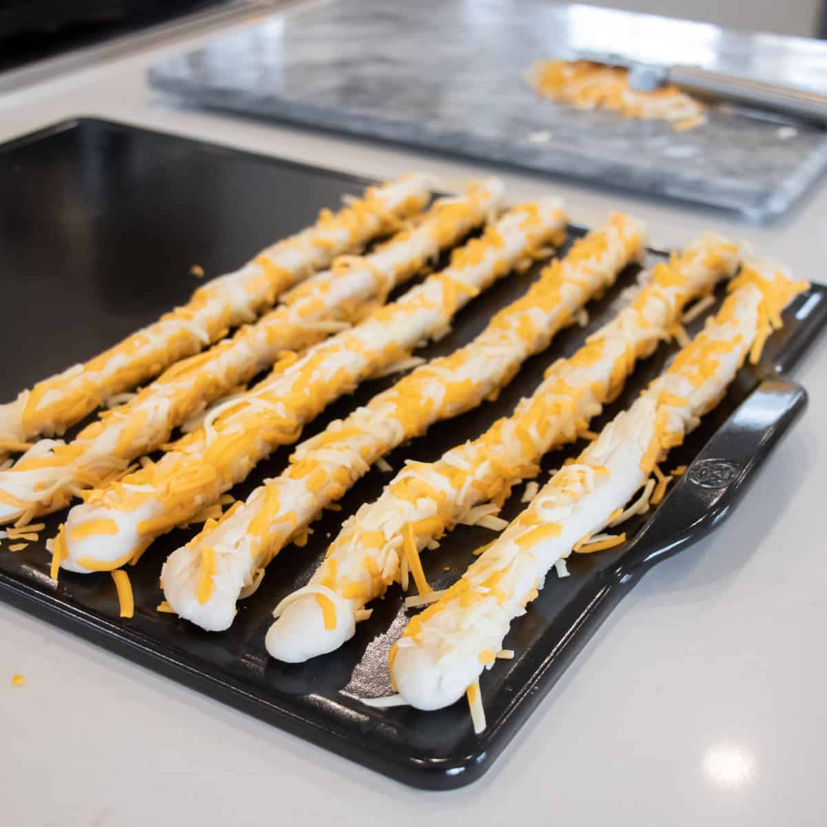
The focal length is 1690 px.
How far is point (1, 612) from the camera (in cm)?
61.1
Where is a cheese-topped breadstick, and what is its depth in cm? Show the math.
Position in the image: (289, 402)
Edges: (62, 563), (558, 207)
Span in the image = √((558 − 62)² + (563 − 207)²) = 611 px
Physical span ≈ 24.3 cm
Distance from the camera = focal length × physical span ÷ span in the image = 1690 × 24.3 ÷ 611 = 67.2 cm
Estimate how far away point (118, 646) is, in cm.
58.8
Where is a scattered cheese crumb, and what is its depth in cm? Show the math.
Position in the image: (475, 707)
Edges: (472, 683), (479, 733)
Span in the image = √((479 − 472)² + (733 − 683)²) = 50 px
Physical span ≈ 1.7 cm
Distance from the camera = focal length × physical span ÷ span in the image = 1690 × 1.7 ÷ 50 = 57.5 cm
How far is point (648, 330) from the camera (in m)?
0.734
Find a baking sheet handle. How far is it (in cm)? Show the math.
Position in the image: (717, 475)
Edges: (623, 582), (794, 383)
Span in the image = √((794 − 623)² + (582 − 383)²) = 262 px
Physical span ≈ 9.9 cm
Distance from the camera = focal length × physical span ÷ span in the image = 1690 × 9.9 ÷ 262 = 63.9 cm
